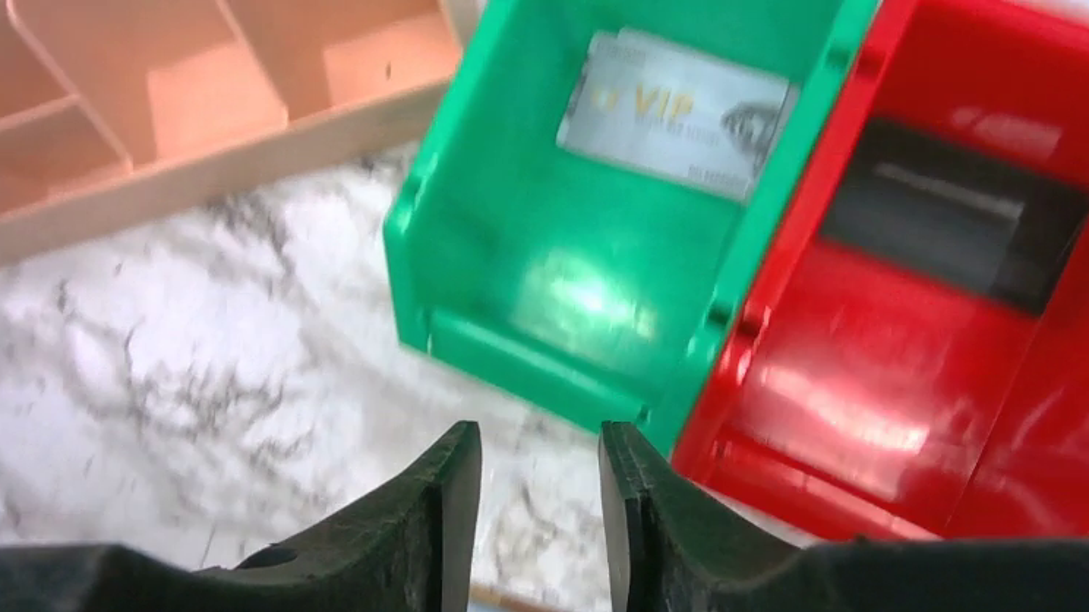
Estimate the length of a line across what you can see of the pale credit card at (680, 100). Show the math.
Real span ≈ 5.7 cm
Edges: (657, 175), (696, 52)
Span in the image = √((696 − 657)² + (175 − 52)²) = 129 px
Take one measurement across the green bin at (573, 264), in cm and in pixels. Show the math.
Real span ≈ 11.8 cm
Edges: (451, 86), (770, 232)
Span in the image = √((770 − 451)² + (232 − 86)²) = 351 px
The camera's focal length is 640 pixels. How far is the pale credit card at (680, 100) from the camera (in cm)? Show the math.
Distance = focal length × real span ÷ span in the image = 640 × 5.7 ÷ 129 = 28.3 cm
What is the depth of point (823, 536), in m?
0.229
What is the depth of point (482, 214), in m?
0.260
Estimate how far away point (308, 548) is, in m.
0.077
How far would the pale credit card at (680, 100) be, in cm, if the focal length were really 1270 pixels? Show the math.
Distance = focal length × real span ÷ span in the image = 1270 × 5.7 ÷ 129 = 56.1 cm
